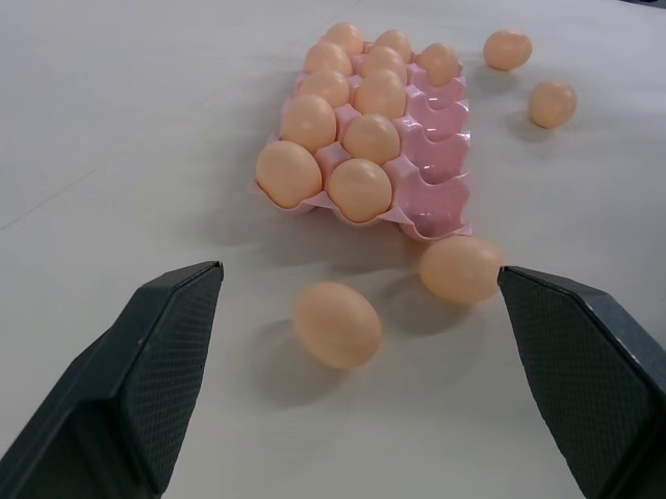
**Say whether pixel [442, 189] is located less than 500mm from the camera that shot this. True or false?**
True.

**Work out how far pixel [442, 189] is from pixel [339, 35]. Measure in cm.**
Around 19.0cm.

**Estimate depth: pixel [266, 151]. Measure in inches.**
Around 10.1in.

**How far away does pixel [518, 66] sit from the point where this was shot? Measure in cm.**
Around 42.5cm.

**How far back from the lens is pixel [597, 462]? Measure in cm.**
Around 6.6cm.

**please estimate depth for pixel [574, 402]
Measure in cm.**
Around 7.1cm.

